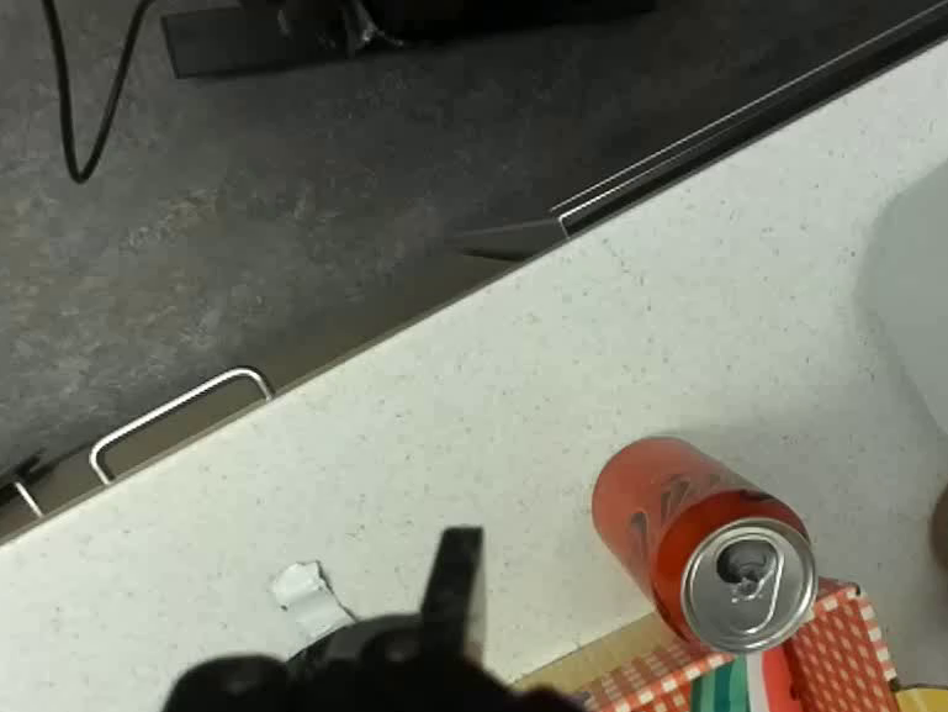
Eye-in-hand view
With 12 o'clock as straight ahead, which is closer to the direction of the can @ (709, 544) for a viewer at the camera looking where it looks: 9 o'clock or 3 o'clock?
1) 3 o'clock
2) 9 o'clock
1
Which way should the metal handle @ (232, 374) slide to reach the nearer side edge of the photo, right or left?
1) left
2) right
1
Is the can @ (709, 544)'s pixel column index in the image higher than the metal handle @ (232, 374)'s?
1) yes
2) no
1
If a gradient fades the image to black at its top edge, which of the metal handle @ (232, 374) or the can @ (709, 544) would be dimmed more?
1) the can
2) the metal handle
2
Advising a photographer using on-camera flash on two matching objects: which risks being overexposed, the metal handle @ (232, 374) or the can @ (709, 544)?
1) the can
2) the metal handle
1
